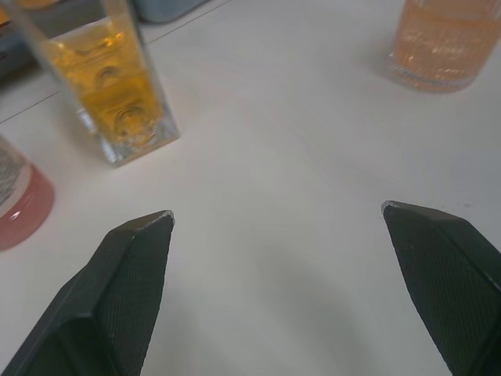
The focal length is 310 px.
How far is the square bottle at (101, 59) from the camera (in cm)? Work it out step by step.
Real size ~ 5.5 cm
Edges: (61, 88), (139, 33)
Size in the image = sqrt((139 - 61)**2 + (88 - 33)**2) = 95 px
Depth = focal length * real size / size in the image = 310 * 5.5 / 95 = 17.9 cm
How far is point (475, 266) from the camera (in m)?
0.061
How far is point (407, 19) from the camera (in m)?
0.214
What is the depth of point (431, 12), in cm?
19.8
